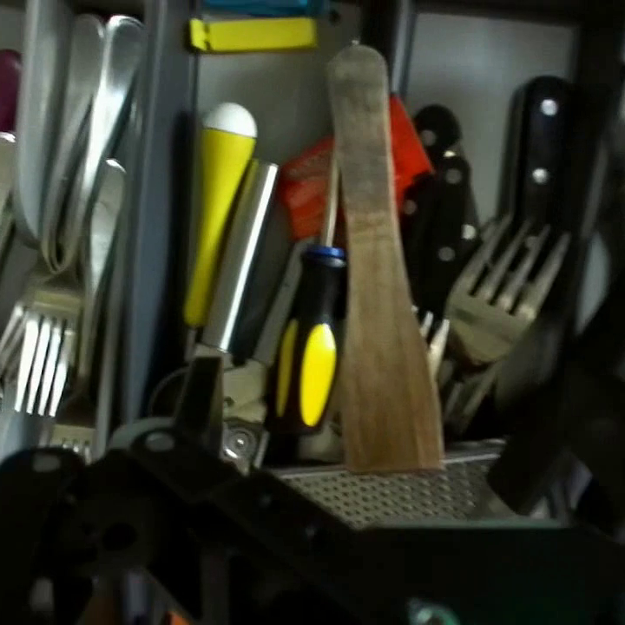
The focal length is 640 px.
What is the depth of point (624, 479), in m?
0.132
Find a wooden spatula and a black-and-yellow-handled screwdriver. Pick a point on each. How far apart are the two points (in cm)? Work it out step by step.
Wooden spatula: at (390, 346), depth ≈ 31.5 cm
Black-and-yellow-handled screwdriver: at (310, 356), depth ≈ 31.0 cm
Offset in the image plane ≈ 4.0 cm
Depth offset = 31.5 − 31.0 = 0.5 cm
Distance = √(offset in the image plane² + depth offset²) = √(4.0² + 0.5²) = 4.0 cm
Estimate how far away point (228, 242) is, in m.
0.332
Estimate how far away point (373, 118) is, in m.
0.300
